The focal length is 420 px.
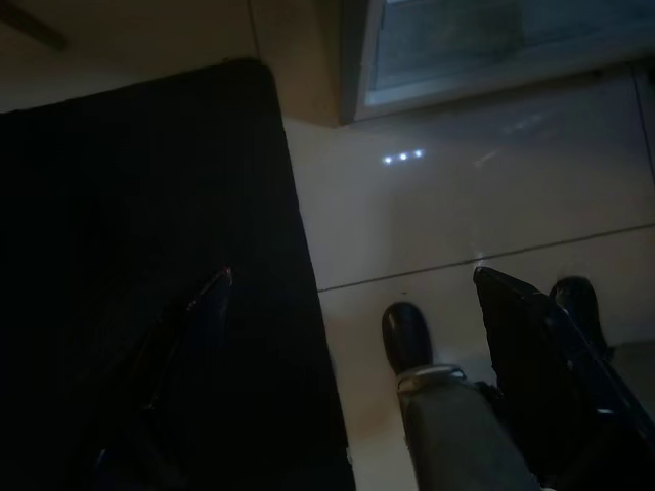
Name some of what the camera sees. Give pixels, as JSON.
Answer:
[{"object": "black mat", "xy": [154, 256]}]

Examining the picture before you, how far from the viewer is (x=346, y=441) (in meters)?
0.611

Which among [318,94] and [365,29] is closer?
[365,29]

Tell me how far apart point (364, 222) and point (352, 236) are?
0.093 ft

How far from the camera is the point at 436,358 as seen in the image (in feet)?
2.013

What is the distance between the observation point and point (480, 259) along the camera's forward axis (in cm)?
61.8

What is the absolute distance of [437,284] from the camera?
2.029ft

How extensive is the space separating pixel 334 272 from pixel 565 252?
34.3 cm

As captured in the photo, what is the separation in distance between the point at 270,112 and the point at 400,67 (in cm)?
23.2

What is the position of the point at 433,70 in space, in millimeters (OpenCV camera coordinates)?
(127, -216, 516)

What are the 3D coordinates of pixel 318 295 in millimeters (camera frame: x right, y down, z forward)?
(-19, 77, 624)

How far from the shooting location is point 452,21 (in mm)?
417

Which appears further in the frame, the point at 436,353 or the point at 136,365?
the point at 436,353

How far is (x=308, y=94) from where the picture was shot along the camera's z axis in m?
0.637

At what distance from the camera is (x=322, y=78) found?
0.636m

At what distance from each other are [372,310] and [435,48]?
1.175 ft

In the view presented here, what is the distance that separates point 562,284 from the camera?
60.3 cm

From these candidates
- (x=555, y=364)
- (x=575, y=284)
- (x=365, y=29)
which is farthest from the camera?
(x=575, y=284)
